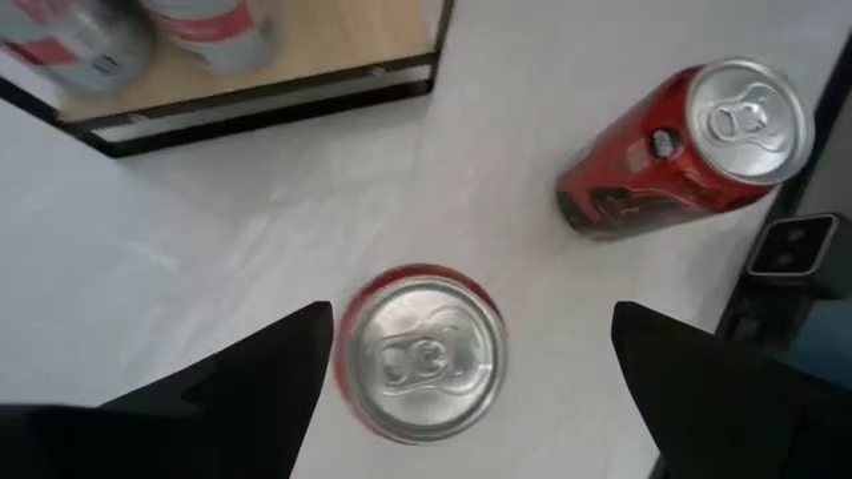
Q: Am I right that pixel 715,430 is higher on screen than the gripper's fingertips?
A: no
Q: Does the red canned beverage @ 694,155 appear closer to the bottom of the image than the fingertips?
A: no
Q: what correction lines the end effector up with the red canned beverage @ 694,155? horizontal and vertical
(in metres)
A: right: 0.092 and up: 0.031
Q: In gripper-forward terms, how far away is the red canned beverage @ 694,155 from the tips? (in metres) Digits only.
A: 0.071
